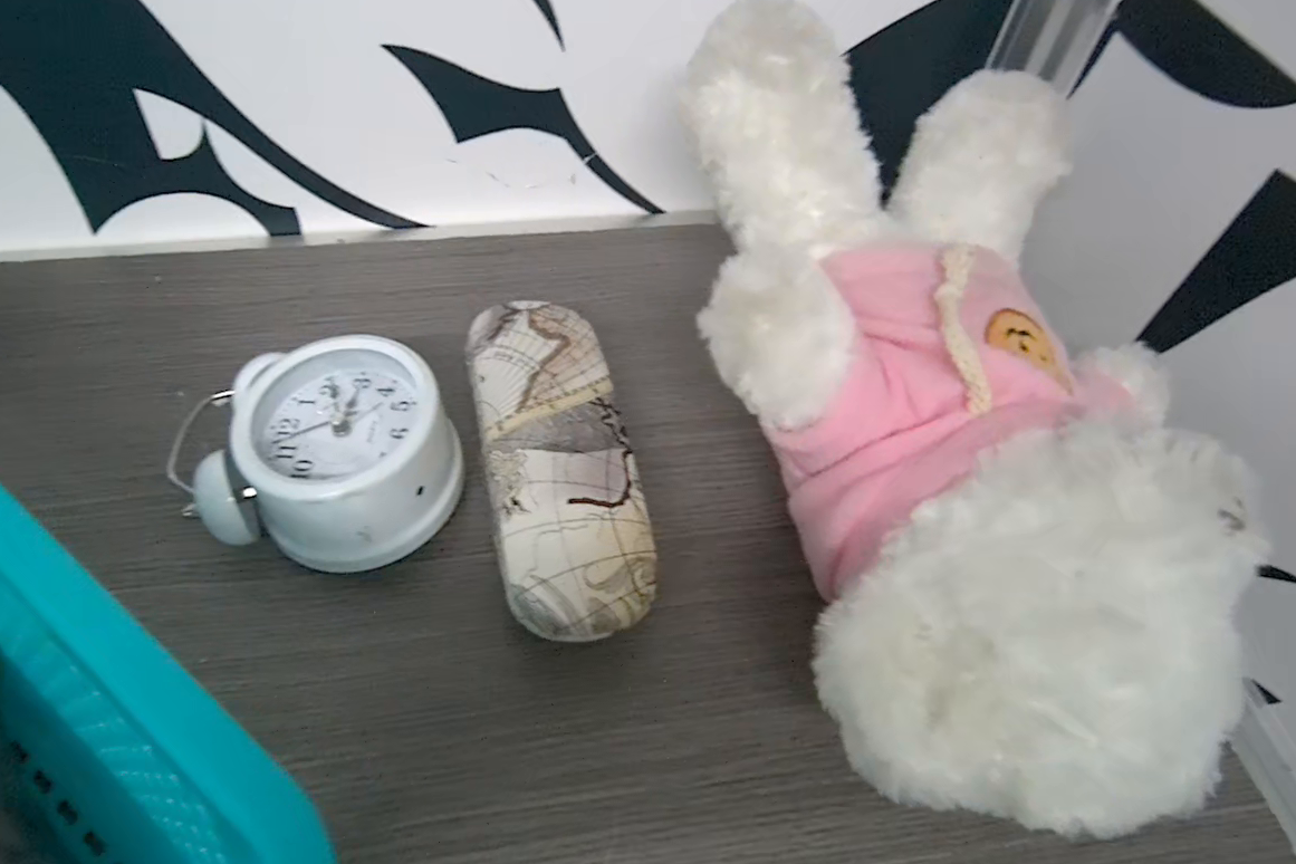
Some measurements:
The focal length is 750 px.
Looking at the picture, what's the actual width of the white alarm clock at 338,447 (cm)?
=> Around 9.3 cm.
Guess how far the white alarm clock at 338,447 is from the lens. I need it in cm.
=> Around 29.2 cm.
